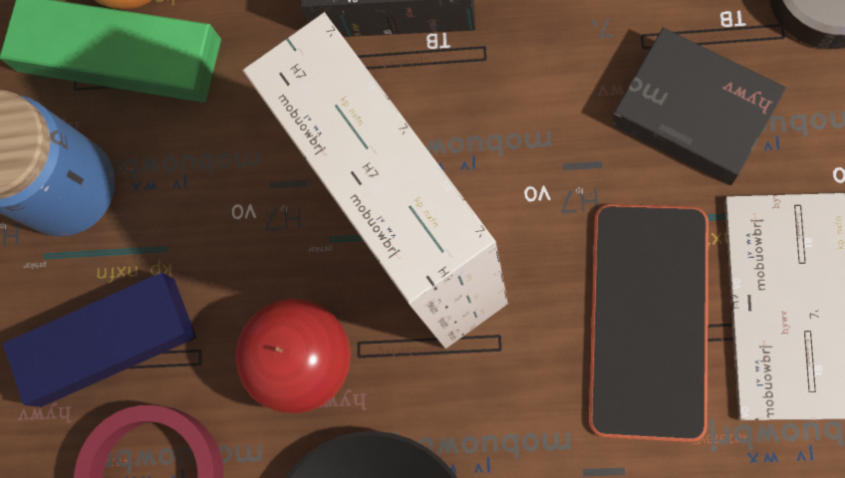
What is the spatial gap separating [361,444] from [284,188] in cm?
19.4

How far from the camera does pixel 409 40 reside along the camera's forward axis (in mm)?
802

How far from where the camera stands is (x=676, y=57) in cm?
74.7

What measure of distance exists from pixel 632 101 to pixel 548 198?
8.9 cm

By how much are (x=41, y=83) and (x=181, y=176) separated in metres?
0.137

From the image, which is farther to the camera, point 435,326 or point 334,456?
point 334,456

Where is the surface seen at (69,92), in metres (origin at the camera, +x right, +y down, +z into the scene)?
(-0.268, -0.112, 0.822)

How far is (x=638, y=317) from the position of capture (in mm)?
735

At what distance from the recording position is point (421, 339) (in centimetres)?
75.6

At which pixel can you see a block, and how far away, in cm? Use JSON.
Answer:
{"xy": [99, 341], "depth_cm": 75.2}

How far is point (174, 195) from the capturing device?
0.796 m

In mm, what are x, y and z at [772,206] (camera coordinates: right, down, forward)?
(239, -22, 739)

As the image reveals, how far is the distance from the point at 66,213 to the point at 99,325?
0.081 m

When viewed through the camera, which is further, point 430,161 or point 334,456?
point 334,456

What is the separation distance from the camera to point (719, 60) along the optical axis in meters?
0.744

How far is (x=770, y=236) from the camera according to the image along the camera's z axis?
0.735 metres

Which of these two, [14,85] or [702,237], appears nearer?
[702,237]

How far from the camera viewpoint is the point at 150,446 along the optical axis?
0.761m
